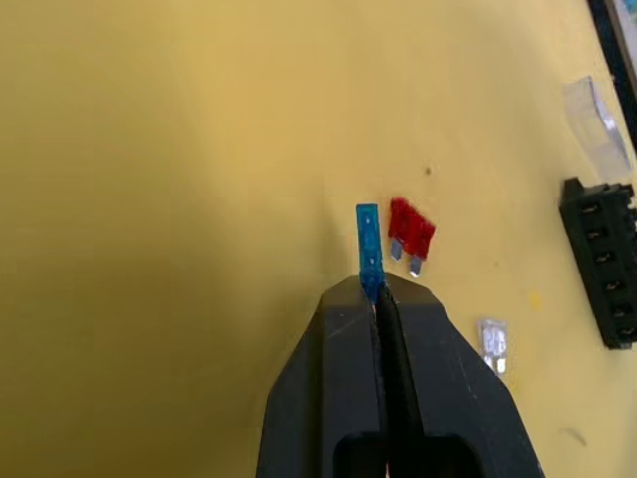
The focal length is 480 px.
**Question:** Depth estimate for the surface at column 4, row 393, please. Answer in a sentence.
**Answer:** Along the camera's viewing axis, the surface at column 4, row 393 is 6.2 cm out.

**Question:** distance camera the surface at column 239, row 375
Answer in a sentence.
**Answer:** The camera depth at the surface at column 239, row 375 is 8.8 cm.

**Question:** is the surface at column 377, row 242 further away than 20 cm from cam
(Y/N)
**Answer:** N

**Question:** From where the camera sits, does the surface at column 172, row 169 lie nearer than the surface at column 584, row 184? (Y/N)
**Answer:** Y

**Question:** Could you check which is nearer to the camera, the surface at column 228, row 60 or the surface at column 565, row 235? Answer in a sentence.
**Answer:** Depth-wise, of the surface at column 228, row 60 and the surface at column 565, row 235, the nearer is the surface at column 228, row 60.

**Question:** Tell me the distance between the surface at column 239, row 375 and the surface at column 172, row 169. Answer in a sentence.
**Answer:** The surface at column 239, row 375 and the surface at column 172, row 169 sit about 4.1 cm from each other.

